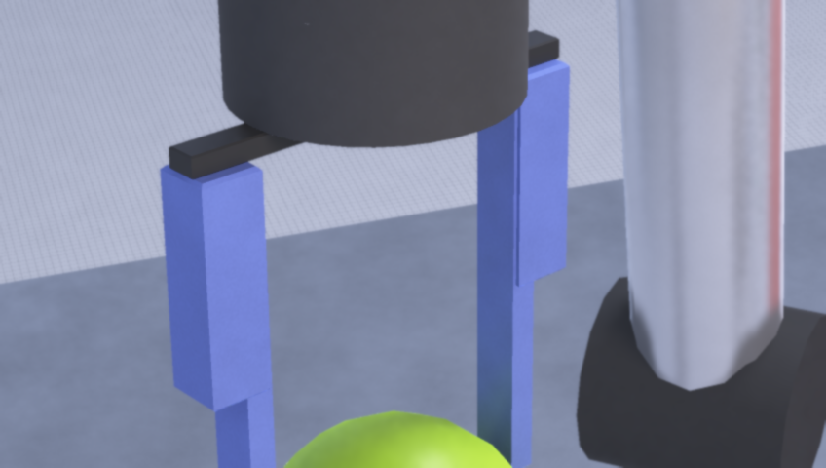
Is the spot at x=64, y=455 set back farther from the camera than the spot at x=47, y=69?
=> No.
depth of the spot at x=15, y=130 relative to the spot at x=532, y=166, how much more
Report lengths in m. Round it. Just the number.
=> 2.4
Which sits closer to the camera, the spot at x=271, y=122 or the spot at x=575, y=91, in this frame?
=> spot at x=271, y=122
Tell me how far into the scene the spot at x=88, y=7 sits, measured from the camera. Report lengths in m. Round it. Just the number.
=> 3.4
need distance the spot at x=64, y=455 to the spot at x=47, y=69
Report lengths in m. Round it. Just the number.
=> 2.0
